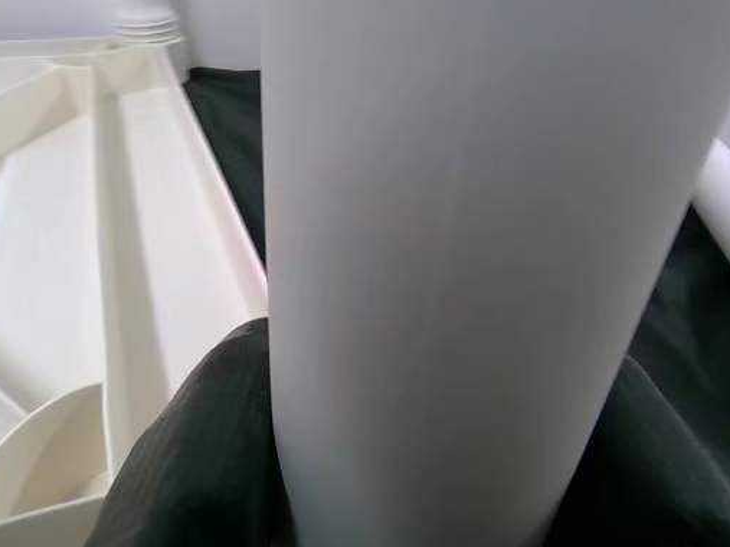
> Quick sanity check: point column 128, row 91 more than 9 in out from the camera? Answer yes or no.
yes
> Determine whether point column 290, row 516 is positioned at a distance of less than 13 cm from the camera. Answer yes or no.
yes
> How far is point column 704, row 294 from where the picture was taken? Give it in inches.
12.3 in
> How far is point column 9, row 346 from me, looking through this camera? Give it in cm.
22.8 cm
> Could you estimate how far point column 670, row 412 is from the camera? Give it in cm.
6.3 cm
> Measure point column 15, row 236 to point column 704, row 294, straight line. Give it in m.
0.371 m
